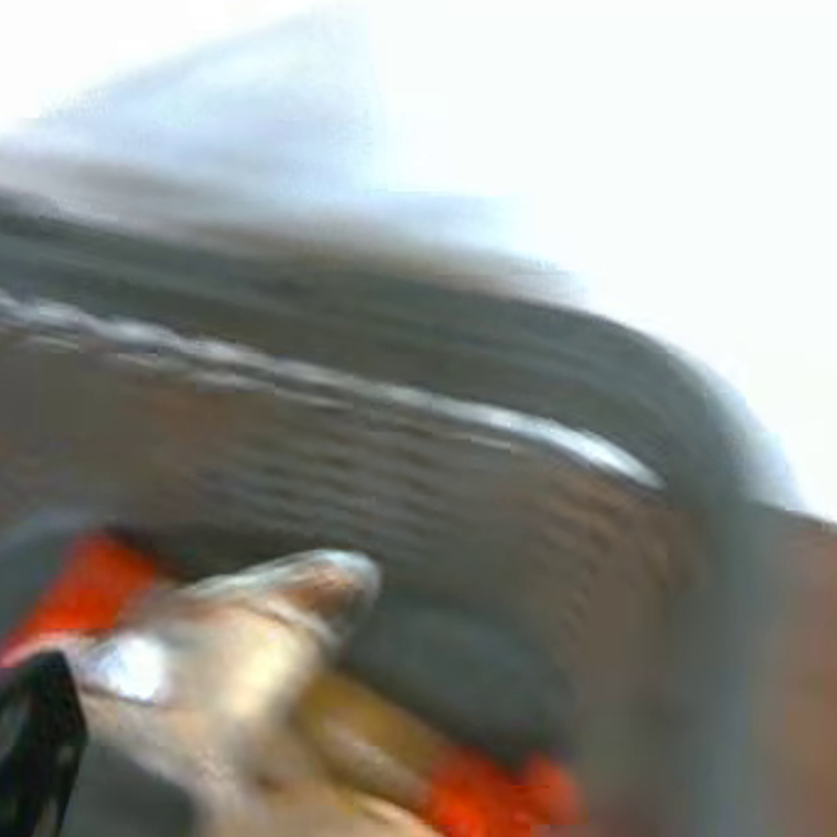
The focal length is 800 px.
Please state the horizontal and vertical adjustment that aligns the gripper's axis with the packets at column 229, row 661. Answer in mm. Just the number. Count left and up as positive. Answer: 125, -185
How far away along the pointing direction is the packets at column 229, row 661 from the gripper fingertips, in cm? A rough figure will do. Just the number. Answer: 20
